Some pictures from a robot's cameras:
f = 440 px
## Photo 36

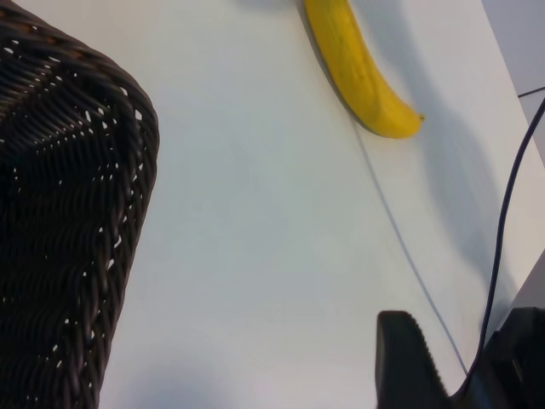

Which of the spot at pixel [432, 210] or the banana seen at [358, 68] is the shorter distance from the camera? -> The banana seen at [358, 68] is closest.
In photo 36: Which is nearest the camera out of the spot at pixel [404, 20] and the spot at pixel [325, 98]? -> It looks like the spot at pixel [325, 98] is nearer.
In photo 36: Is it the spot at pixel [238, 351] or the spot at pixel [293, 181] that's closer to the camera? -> It's the spot at pixel [238, 351].
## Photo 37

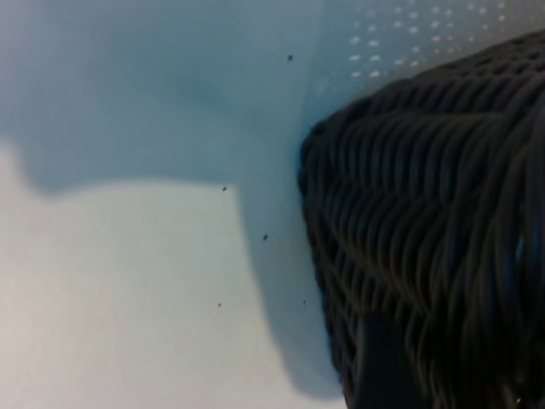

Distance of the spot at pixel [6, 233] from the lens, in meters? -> Close to 0.117 m.
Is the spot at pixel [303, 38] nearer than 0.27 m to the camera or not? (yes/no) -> yes
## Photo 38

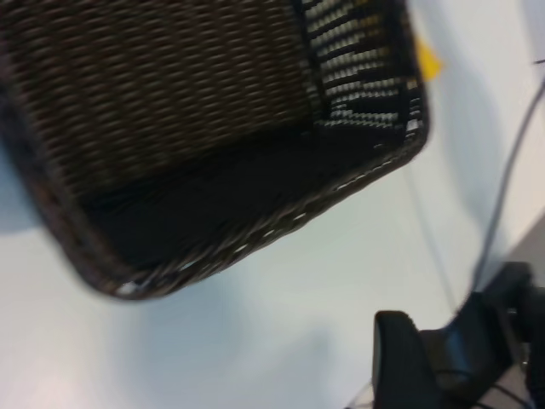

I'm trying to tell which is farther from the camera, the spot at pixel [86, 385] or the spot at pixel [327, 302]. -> The spot at pixel [327, 302] is the more distant one.
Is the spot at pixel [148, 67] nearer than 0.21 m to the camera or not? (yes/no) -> no
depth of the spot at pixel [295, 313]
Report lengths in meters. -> About 0.416 m from the camera.
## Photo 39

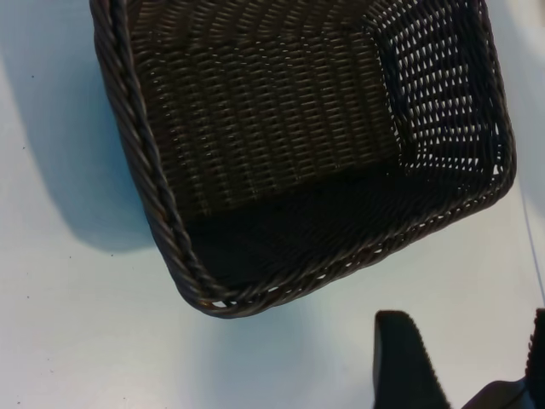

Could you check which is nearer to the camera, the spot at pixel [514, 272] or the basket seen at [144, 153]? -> The basket seen at [144, 153] is in front.
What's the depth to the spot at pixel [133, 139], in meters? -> 0.199 m or so.
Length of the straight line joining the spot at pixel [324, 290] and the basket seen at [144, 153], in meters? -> Around 0.242 m.
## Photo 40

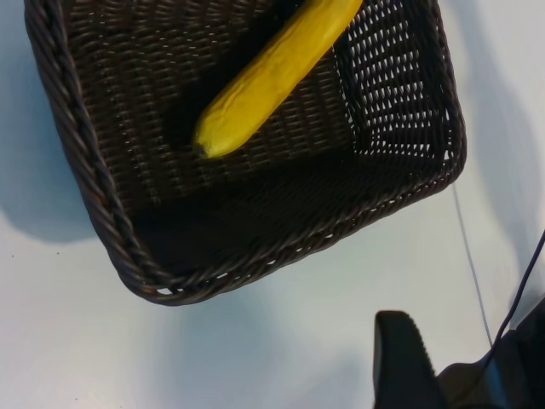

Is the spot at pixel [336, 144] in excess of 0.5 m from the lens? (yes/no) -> no
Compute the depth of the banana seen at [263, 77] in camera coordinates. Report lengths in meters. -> I'd estimate 0.319 m.
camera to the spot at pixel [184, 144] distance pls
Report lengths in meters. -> 0.327 m.
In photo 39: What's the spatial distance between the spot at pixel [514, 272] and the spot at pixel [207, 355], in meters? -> roughly 0.413 m
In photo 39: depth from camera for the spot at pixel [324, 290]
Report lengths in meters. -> It's 0.393 m away.
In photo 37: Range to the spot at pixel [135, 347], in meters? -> Roughly 0.150 m from the viewpoint.
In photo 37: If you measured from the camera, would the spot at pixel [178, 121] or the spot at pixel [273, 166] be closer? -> The spot at pixel [178, 121], I think.
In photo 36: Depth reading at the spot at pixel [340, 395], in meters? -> The camera is 0.404 m from the spot at pixel [340, 395].
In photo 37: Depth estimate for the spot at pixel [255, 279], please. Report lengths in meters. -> Its depth is about 0.172 m.
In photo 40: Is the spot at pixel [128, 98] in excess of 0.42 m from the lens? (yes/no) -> no
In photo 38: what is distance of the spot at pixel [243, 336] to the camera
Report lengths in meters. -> Roughly 0.374 m.
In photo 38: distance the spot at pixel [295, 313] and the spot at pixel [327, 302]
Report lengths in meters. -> Around 0.044 m, point to point.
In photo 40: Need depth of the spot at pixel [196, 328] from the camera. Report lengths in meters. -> About 0.340 m.
